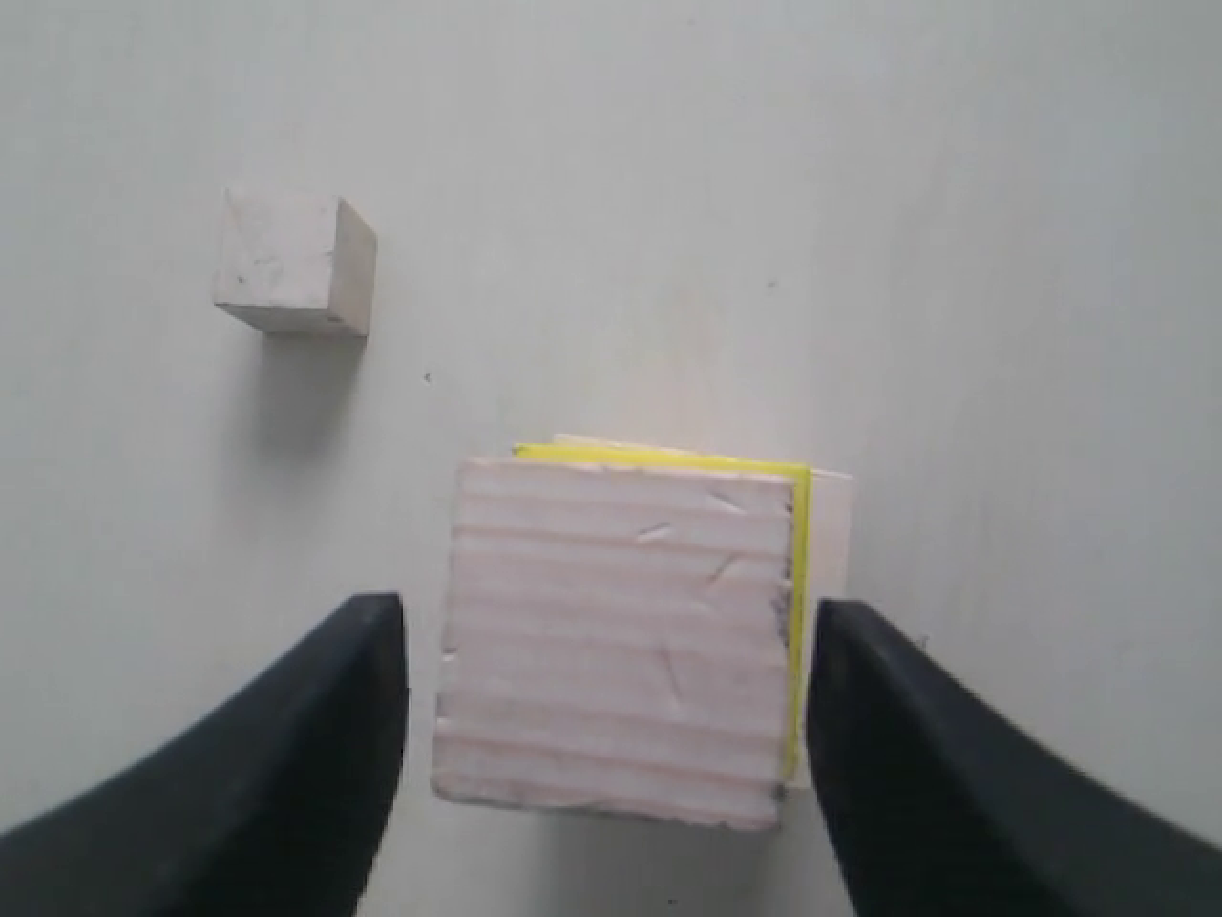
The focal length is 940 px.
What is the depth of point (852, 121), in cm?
33.9
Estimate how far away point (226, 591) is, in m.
0.332
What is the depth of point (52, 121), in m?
0.364
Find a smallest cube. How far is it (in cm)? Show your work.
Location: (298, 253)
Endpoints: (219, 259), (374, 268)
Span in pixels = √((374 - 219)² + (268 - 259)²) = 155 px
Real span ≈ 5.2 cm
Depth = focal length × real span / span in pixels = 940 × 5.2 / 155 = 31.5 cm
